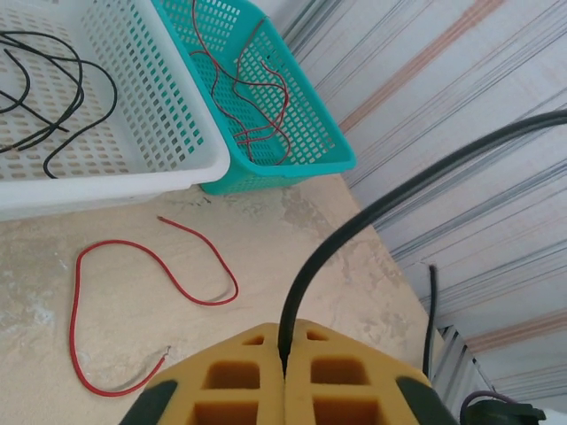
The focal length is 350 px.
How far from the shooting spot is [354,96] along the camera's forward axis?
0.748 meters

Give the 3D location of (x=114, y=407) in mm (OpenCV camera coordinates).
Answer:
(-126, 151, 261)

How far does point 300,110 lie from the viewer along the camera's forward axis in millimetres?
577

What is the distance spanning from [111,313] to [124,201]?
4.17 inches

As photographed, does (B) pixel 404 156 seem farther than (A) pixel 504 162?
Yes

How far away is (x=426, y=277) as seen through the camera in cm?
71.6

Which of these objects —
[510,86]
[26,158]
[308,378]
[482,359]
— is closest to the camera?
[308,378]

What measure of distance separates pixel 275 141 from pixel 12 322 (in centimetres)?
44.1

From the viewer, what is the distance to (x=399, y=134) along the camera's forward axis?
0.706 m

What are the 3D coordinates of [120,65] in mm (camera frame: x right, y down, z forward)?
(-184, -168, 397)

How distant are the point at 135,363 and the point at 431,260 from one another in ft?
1.975

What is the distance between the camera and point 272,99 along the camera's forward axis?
60.3 cm

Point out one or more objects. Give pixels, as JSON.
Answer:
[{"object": "thin black cable", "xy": [372, 212]}, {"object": "thin red cable", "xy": [75, 305]}, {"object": "white plastic mesh basket", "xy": [105, 190]}]

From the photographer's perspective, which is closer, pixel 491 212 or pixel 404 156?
pixel 491 212

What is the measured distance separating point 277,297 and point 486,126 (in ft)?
1.609

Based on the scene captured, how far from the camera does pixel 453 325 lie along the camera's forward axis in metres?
0.700

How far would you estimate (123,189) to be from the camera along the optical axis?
244mm

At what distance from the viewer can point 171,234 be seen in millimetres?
376
